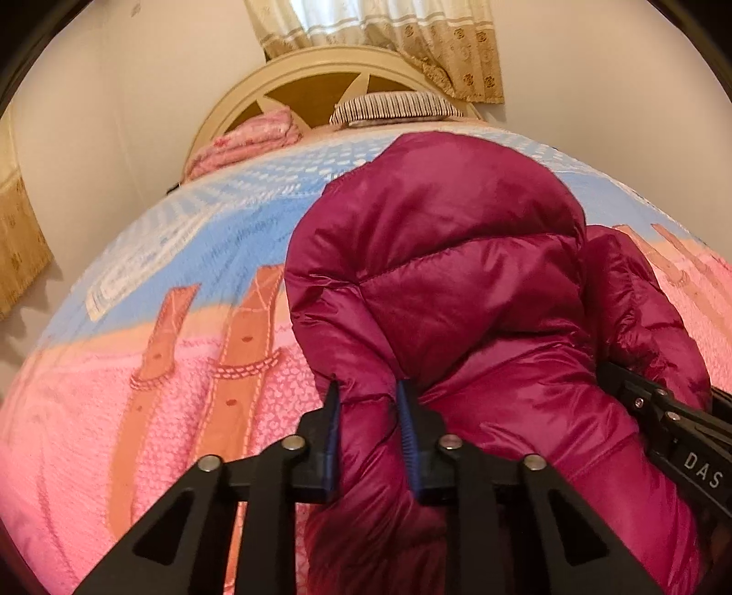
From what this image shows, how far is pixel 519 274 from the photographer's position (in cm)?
10.2

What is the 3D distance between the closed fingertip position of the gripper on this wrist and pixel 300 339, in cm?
4.0

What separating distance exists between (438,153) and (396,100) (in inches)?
54.03

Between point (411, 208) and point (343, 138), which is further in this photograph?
point (343, 138)

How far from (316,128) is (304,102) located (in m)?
0.20

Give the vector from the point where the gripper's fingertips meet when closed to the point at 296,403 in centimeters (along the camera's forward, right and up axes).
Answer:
(2.7, -4.3, -1.8)

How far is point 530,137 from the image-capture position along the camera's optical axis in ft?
4.62

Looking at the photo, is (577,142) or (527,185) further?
(577,142)

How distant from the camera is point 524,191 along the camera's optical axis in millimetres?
104

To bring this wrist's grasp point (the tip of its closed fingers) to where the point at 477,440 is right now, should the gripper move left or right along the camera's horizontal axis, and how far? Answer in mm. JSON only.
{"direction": "right", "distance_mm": 39}

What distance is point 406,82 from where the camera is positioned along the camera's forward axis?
3.914ft

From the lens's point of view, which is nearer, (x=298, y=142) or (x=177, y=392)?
(x=177, y=392)

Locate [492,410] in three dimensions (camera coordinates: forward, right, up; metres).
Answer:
(0.095, 0.047, -0.036)

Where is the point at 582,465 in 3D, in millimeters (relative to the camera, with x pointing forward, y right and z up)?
(67, 75, -53)

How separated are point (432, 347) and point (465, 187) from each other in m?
0.07

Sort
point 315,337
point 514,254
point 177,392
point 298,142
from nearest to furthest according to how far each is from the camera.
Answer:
1. point 514,254
2. point 315,337
3. point 177,392
4. point 298,142

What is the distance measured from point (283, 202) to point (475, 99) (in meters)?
1.57

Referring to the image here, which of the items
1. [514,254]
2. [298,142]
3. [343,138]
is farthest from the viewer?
[298,142]

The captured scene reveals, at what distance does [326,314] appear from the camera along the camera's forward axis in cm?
12.5

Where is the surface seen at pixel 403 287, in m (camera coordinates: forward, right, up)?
(0.117, 0.014, 0.011)

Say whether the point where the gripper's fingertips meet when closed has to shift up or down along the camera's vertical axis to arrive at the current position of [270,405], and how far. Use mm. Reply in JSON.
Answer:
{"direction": "down", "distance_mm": 21}

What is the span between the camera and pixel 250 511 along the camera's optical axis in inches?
1.85

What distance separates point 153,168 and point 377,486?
2300mm

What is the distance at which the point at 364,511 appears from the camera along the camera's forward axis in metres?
0.07

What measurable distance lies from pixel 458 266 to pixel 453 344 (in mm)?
32

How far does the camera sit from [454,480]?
0.06 m

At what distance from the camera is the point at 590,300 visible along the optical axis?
0.379ft
